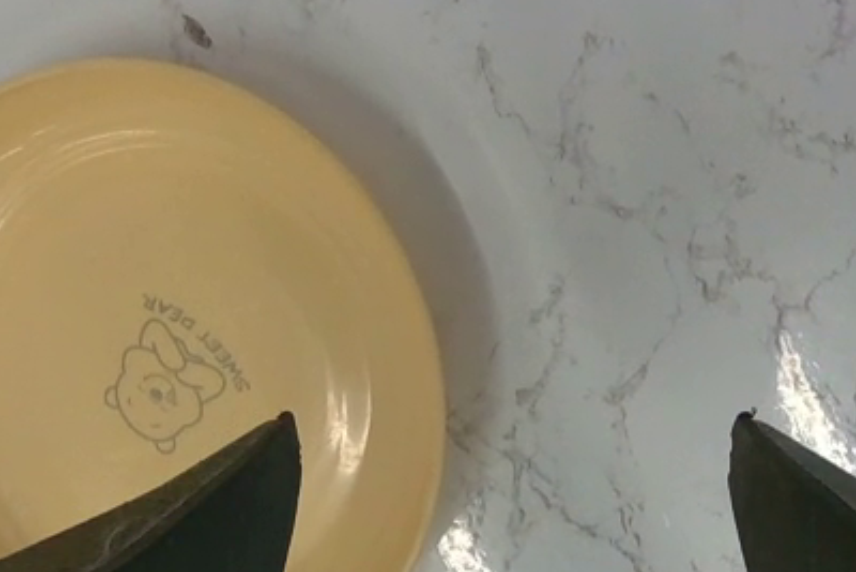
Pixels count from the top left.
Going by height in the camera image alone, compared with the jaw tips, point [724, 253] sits higher.
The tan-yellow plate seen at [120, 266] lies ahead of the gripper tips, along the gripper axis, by 105 mm.
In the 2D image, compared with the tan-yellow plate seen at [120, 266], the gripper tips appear lower.
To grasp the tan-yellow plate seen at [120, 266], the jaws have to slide left.
